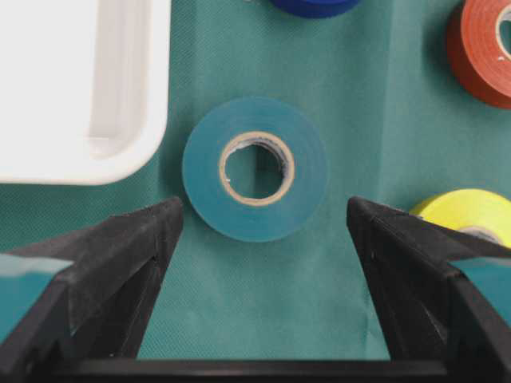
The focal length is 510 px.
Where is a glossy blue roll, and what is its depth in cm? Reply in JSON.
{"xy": [240, 221], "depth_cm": 24.6}
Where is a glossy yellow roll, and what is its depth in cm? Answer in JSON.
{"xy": [480, 213], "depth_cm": 25.7}
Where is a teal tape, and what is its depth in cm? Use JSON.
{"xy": [489, 273], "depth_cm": 9.2}
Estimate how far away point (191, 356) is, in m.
0.25
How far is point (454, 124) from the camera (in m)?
0.28
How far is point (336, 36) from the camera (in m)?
0.28
